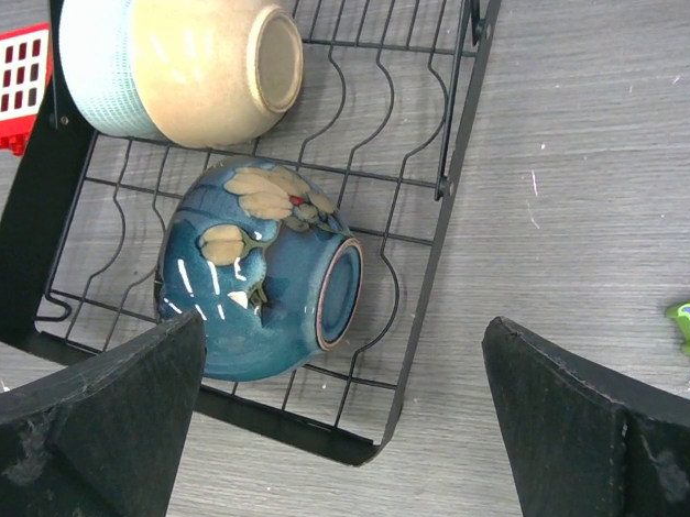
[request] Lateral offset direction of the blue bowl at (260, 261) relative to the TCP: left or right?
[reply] Left.
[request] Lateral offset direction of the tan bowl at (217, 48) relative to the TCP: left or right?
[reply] Left.
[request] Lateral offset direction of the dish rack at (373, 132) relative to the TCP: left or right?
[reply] Right.
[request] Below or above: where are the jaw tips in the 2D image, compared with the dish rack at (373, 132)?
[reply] Below.
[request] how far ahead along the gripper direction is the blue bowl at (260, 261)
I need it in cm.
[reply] 5.3 cm.
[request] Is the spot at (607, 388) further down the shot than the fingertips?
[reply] Yes.
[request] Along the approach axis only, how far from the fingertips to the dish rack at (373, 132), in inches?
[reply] 7.9 in.
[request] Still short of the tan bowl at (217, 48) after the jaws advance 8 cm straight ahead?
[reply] Yes.
